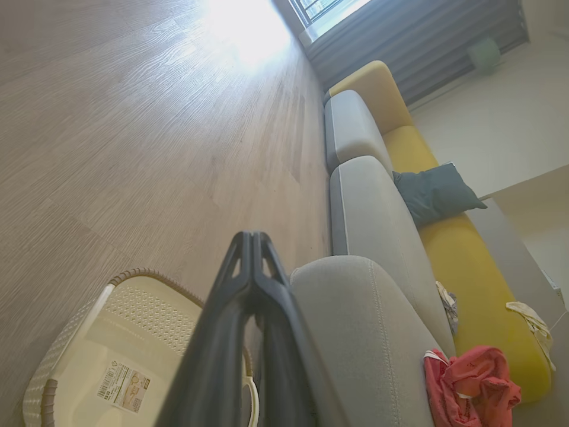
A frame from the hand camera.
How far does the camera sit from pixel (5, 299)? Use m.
0.36
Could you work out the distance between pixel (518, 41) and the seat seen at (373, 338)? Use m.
3.94
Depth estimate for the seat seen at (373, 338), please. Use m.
0.59
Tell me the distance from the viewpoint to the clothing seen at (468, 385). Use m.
0.55
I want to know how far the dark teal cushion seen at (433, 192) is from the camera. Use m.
1.89
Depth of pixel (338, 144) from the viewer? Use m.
2.00
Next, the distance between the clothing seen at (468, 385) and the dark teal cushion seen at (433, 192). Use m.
1.54
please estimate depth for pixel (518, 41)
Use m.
3.08
